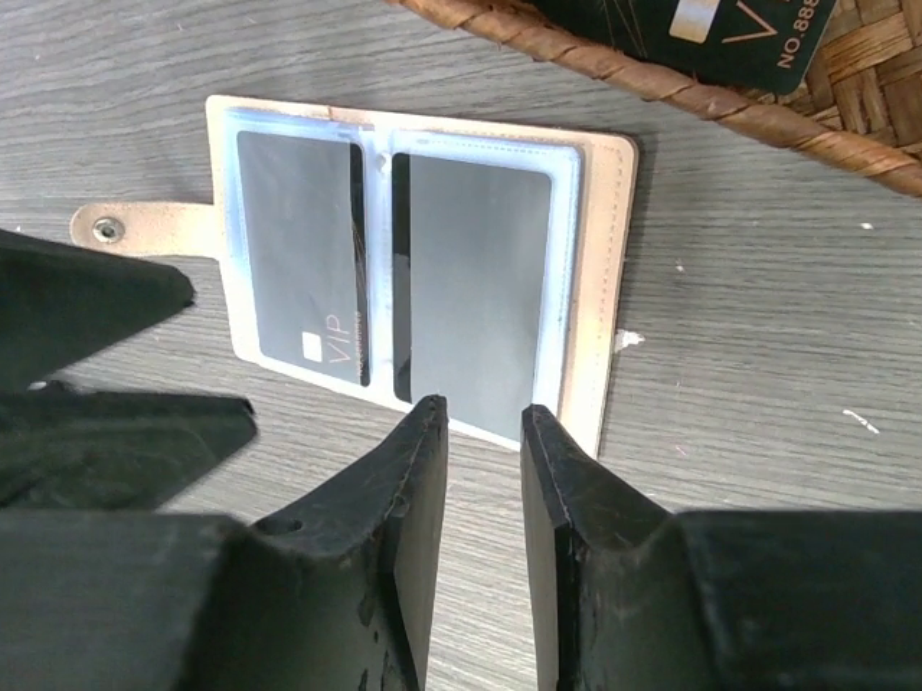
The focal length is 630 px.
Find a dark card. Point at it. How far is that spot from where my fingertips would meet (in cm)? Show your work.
Where the fingertips would meet: pixel (481, 418), depth ~ 14.9 cm
Dark card: pixel (301, 173), depth ~ 20.8 cm
Ahead = object depth - fingertip depth = 20.8 - 14.9 = 5.9 cm
Right of the fingertips ~ -6.1 cm
Down from the fingertips ~ -7.5 cm
Straight-line distance = sqrt(ahead**2 + right**2 + down**2) = sqrt(5.9**2 + (-6.1)**2 + (-7.5)**2) = 11.3 cm
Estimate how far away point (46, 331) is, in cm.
17.7
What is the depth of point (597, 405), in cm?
19.3
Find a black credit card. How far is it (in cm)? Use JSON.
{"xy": [735, 42], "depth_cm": 13.1}
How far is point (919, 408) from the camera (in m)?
0.154
